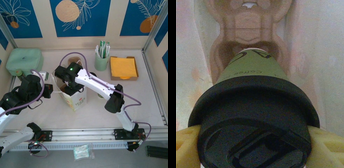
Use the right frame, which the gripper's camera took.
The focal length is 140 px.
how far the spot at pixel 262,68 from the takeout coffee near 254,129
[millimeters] Estimated: 48 millimeters.
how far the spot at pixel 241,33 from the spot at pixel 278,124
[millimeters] Estimated: 135 millimeters.
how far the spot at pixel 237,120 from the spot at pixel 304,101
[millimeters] Estimated: 41 millimeters.
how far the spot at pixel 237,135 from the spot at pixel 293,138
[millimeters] Estimated: 28 millimeters.
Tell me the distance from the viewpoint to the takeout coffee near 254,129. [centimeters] 6.9 centimeters, roughly.
